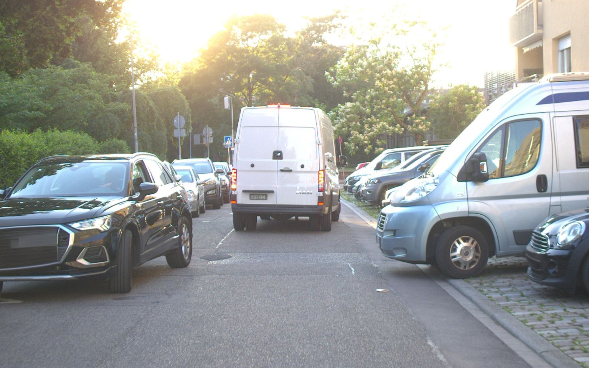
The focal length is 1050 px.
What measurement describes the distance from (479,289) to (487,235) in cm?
136

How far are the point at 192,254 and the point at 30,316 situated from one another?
434 cm

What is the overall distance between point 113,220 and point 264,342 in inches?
137

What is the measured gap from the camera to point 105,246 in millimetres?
11217

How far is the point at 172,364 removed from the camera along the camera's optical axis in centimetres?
754

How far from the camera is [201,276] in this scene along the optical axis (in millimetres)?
13348

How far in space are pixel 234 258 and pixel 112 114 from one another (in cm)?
3910

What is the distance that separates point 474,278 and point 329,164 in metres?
8.39

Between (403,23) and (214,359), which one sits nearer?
(214,359)

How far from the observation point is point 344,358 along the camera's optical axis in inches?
304

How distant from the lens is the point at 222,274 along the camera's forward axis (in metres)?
13.3

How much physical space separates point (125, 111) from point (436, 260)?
43.3 m

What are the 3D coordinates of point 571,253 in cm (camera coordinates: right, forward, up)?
(279, 1052, -73)

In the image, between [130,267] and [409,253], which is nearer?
[130,267]

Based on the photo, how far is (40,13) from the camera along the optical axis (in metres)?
24.8

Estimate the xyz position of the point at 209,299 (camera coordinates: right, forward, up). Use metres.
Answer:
(-0.86, 10.95, -1.24)

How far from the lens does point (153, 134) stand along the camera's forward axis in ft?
180

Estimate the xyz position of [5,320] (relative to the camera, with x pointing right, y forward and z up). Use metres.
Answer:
(-2.68, 9.84, -1.30)

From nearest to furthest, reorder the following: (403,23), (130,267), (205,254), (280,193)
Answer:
1. (130,267)
2. (205,254)
3. (280,193)
4. (403,23)

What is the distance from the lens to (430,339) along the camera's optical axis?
863cm

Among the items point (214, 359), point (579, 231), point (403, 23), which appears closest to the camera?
point (214, 359)

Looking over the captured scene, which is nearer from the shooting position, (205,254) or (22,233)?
(22,233)

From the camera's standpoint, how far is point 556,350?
8111 millimetres
